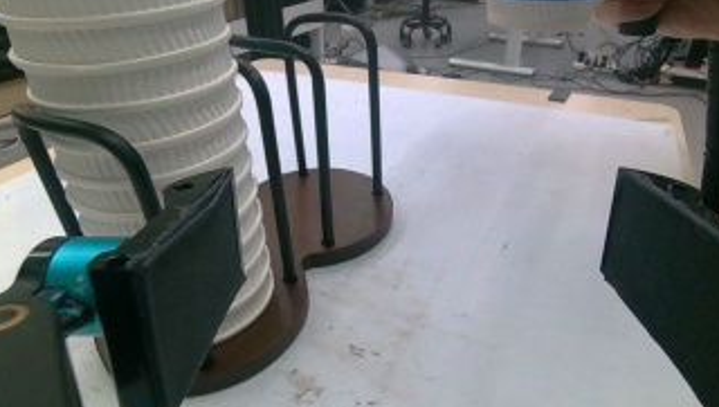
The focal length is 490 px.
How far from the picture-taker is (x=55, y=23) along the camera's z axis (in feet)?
0.51

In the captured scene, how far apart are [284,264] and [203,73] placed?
118 mm

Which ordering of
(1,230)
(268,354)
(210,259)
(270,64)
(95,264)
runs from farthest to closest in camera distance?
1. (270,64)
2. (1,230)
3. (268,354)
4. (210,259)
5. (95,264)

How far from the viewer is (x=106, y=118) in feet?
0.56

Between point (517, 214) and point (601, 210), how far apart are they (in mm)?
60

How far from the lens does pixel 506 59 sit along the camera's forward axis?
2.69m

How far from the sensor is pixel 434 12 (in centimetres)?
384.0

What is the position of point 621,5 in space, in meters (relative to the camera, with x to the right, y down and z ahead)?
(0.170, -0.128, 0.304)

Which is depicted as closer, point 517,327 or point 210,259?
point 210,259

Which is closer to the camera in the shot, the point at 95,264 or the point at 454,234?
the point at 95,264

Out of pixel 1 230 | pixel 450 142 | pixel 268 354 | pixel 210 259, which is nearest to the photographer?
pixel 210 259

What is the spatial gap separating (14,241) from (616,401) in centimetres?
37.2

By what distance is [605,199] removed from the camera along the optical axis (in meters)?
0.35

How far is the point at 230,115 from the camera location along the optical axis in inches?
7.86

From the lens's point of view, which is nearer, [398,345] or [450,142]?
[398,345]

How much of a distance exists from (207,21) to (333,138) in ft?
0.93

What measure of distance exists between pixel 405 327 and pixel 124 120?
6.43 inches

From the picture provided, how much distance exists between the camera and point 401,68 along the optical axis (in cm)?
201.3

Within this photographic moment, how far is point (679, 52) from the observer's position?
256.0 cm

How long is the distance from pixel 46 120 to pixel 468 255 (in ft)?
0.75

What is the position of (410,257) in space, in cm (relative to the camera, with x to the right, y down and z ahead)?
(3.2, 3.3, 30.4)

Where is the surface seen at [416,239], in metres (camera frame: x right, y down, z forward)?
(0.038, 0.023, 0.319)

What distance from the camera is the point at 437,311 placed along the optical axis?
26.3 centimetres
